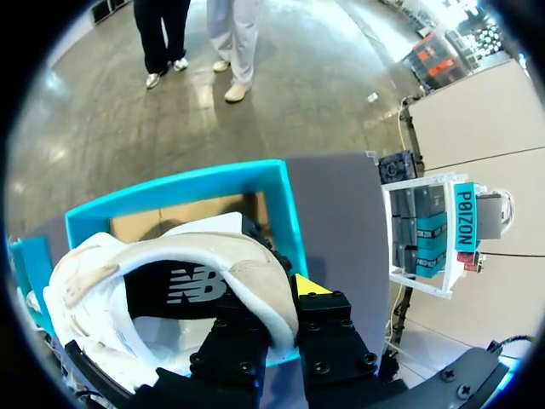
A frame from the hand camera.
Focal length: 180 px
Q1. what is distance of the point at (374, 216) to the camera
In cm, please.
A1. 43.1 centimeters.

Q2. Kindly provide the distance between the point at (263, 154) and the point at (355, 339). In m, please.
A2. 1.182 meters.

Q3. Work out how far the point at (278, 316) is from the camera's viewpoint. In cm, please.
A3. 6.9 centimeters.

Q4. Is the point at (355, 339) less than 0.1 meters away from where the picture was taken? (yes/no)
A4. Yes.

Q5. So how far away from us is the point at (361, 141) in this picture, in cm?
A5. 140.1 centimeters.

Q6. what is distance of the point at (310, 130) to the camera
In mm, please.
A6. 1259 millimeters.

